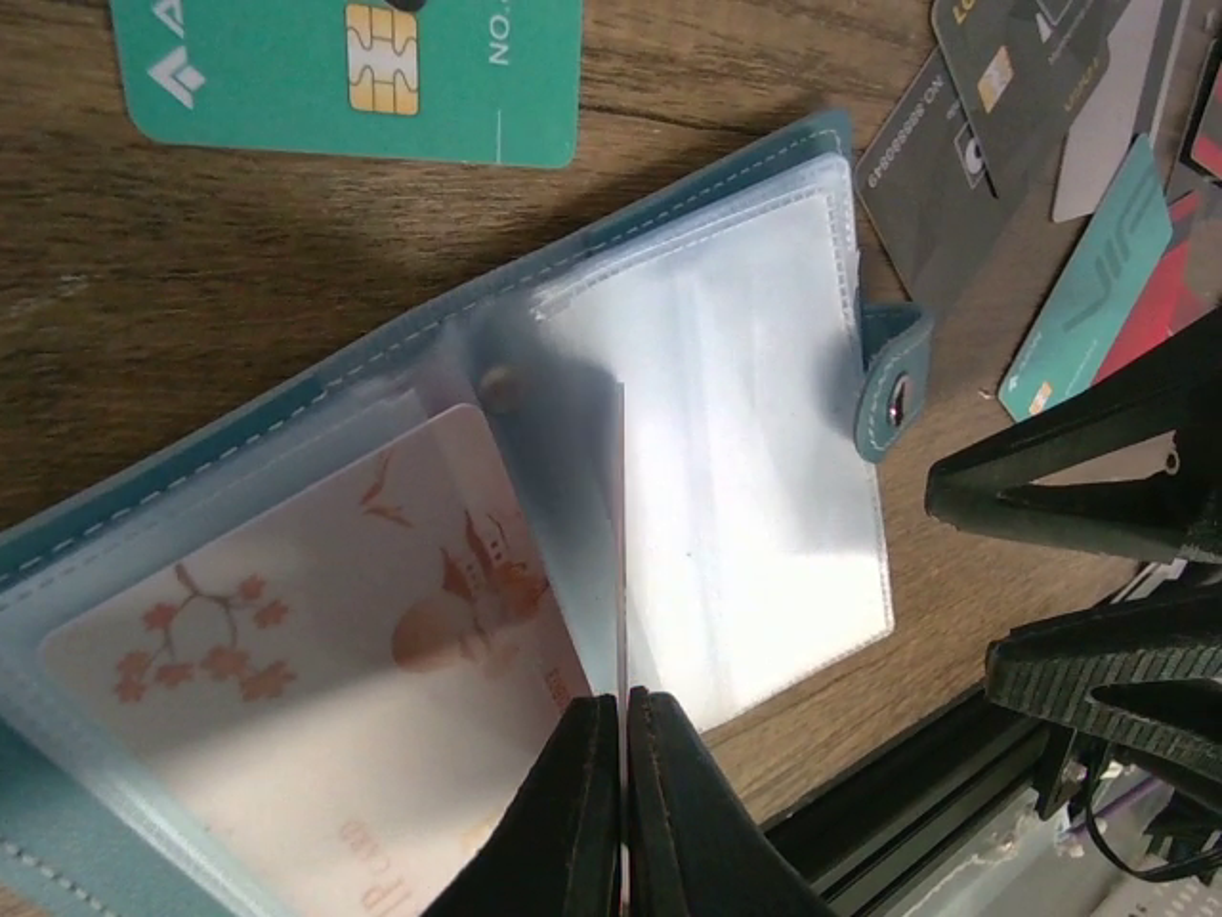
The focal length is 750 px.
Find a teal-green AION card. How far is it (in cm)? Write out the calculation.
Pixel: (461, 81)
Endpoints: (125, 83), (577, 83)
Apparent span = 577 - 125 = 452 px
Real span ≈ 5.4 cm
Depth = focal length * real span / apparent span = 750 * 5.4 / 452 = 9.0 cm
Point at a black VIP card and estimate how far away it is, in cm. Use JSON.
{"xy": [1024, 58], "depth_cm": 16.4}
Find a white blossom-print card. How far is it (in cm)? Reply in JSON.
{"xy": [346, 679], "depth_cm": 9.9}
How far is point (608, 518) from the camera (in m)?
0.12
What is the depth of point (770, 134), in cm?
12.3
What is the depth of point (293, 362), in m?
0.09
